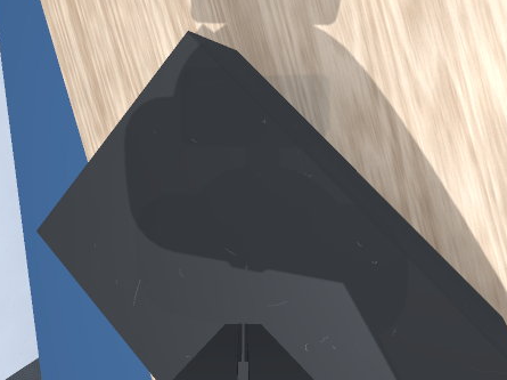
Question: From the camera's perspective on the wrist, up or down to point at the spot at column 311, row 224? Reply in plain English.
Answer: Go up to aim at the spot at column 311, row 224.

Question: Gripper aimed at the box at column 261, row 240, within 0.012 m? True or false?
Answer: false

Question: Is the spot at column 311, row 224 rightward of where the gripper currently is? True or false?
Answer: true

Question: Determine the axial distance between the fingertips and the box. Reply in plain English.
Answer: 0.043 m.

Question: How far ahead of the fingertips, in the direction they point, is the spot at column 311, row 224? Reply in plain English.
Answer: Approximately 0.033 m.

